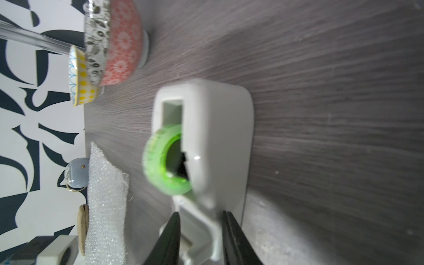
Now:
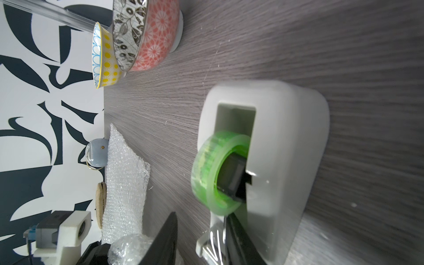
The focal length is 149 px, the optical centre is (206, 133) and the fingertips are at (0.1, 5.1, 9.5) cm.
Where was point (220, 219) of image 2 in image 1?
[179, 202]
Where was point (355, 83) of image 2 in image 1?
[265, 78]
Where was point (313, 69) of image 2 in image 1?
[240, 70]
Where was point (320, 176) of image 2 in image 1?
[254, 154]
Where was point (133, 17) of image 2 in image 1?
[104, 38]
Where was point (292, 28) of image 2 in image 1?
[223, 41]
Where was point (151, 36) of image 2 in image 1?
[115, 53]
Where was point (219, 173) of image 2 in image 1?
[166, 159]
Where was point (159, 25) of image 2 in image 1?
[123, 44]
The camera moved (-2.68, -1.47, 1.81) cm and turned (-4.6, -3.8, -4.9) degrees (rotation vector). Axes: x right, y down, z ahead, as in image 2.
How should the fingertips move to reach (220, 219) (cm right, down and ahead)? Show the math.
In image 1: (179, 202)
Lens distortion: small
Without the rotation = (179, 202) rotated by (4.6, 3.8, 4.9) degrees = (185, 185)
Disparity in x = 185 − 220 = -35 px
Pixels from centre = 185 − 206 = -21 px
Depth = (focal length × move right − pixels from centre × move ahead) ÷ disparity = (149 × (-2.68) − (-21) × 1.81) ÷ (-35) = (-399.32 − (-38.01)) ÷ (-35) = -361.31 ÷ (-35) = 10.3 cm
Right of the camera ≈ 1.0 cm
Down from the camera ≈ 5.5 cm
From the fingertips = (right, down, depth) − fingertips = (1.0, 5.5, 10.3) − (0.1, 5.1, 9.5) = (0.9, 0.4, 0.8) cm
Between the fingers? yes
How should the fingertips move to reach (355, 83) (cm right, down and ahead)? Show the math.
In image 1: (265, 78)
Lens distortion: small
Without the rotation = (265, 78) rotated by (4.6, 3.8, 4.9) degrees = (284, 68)
Disparity in x = 284 − 355 = -71 px
Pixels from centre = 284 − 206 = 78 px
Depth = (focal length × move right − pixels from centre × move ahead) ÷ disparity = (149 × (-2.68) − 78 × 1.81) ÷ (-71) = (-399.32 − 141.18) ÷ (-71) = -540.5 ÷ (-71) = 7.6 cm
Right of the camera ≈ 7.7 cm
Down from the camera ≈ -2.4 cm
From the fingertips = (right, down, depth) − fingertips = (7.7, -2.4, 7.6) − (0.1, 5.1, 9.5) = (7.6, -7.5, -1.9) cm
Between the fingers? no
